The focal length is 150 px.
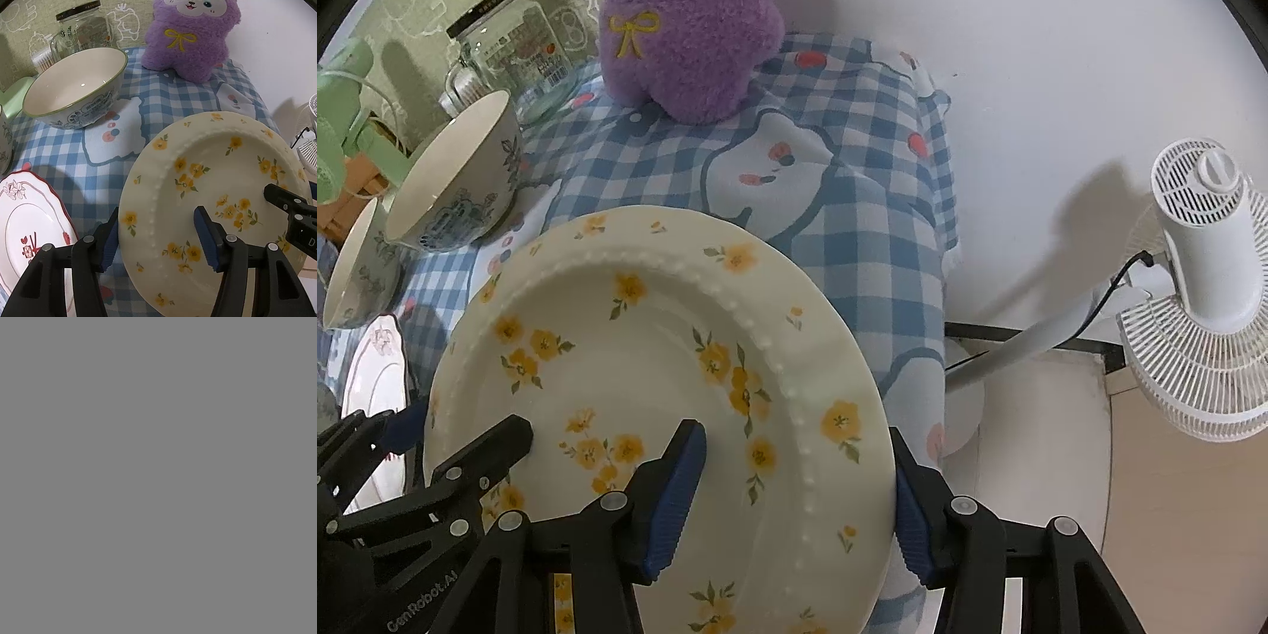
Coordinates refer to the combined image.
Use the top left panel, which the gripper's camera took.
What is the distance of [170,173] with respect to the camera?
0.375 ft

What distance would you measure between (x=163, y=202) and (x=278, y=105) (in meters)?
0.57

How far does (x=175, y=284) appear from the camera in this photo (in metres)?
0.08

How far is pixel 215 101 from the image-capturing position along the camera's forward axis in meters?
0.20

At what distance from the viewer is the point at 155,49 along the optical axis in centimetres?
18.1

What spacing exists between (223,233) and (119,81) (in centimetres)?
15.0

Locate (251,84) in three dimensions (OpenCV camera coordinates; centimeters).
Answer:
(18.1, -15.0, 22.9)

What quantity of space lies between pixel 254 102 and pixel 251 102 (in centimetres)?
2.0

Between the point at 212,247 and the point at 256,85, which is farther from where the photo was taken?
the point at 256,85

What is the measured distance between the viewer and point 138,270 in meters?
0.08

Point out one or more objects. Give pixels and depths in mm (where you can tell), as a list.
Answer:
- purple plush toy (191, 39)
- glass jar (81, 27)
- green appliance (11, 95)
- blue checked tablecloth (113, 176): 147 mm

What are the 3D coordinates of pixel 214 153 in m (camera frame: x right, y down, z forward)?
(0.051, -0.005, 0.132)

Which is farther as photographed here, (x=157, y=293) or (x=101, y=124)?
(x=101, y=124)

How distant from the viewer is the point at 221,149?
0.433ft

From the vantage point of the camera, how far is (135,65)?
231mm

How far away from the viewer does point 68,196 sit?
0.447 ft

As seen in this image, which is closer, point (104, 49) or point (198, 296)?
point (198, 296)

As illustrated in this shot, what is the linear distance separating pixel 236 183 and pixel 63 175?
18.5 cm
